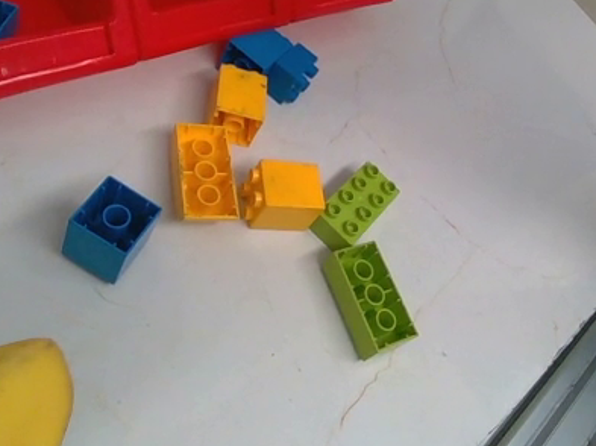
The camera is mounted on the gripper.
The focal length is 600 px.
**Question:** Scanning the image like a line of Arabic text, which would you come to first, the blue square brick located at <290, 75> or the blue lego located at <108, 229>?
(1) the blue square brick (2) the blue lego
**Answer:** 1

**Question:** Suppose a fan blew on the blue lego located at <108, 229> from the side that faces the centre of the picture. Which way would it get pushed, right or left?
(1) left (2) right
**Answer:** 1

